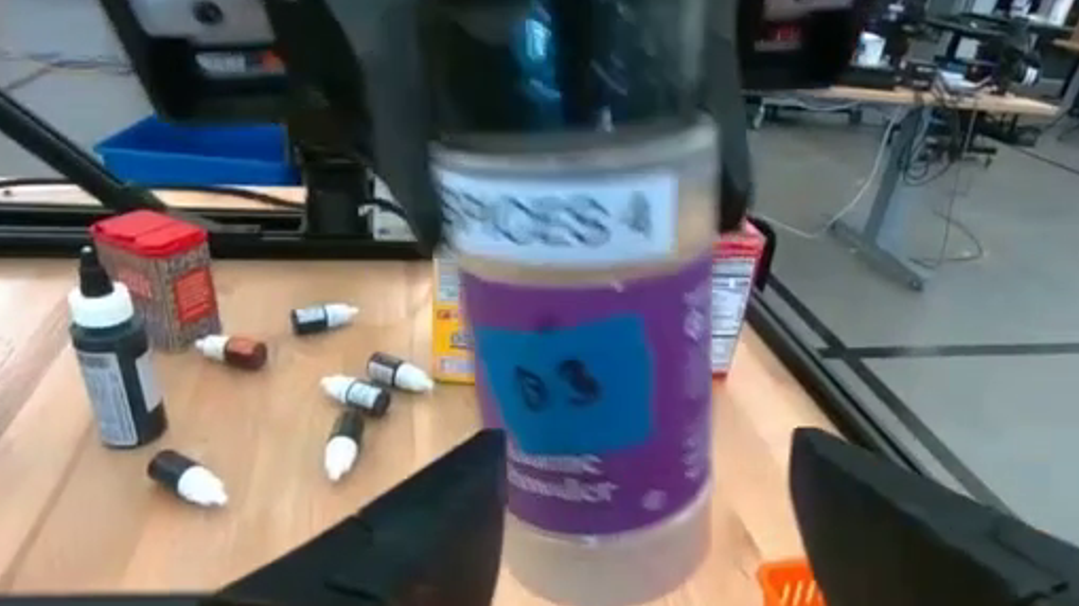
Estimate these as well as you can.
max dimension of the dark bottle seen at column 113, row 352 - 11.5 centimetres
